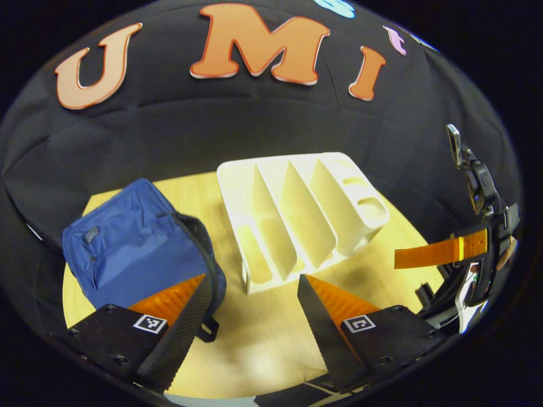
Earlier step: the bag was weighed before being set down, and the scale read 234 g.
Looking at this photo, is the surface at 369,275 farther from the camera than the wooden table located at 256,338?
yes
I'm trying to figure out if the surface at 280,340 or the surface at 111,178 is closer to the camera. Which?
Comparing the surface at 280,340 with the surface at 111,178, the nearer to the camera is the surface at 280,340.
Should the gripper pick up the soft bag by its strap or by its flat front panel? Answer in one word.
Strap
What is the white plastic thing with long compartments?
A divided organizer tray
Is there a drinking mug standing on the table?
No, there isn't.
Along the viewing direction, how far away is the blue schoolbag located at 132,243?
The scene depth at the blue schoolbag located at 132,243 is 283 millimeters.
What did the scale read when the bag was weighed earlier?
The scale read 234 g.
